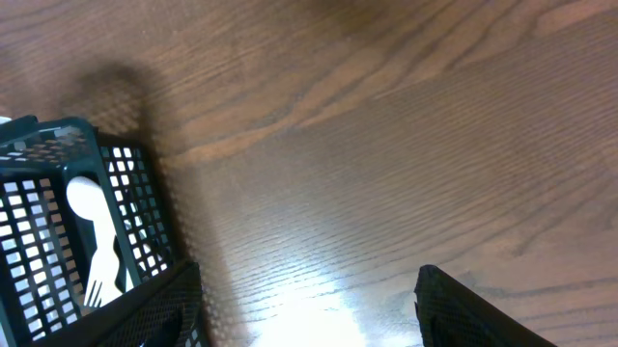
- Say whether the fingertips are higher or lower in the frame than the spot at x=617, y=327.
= higher
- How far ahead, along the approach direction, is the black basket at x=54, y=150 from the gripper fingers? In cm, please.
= 18.7
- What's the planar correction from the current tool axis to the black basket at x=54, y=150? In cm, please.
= left 22.6, down 2.7
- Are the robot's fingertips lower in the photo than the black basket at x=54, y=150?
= yes
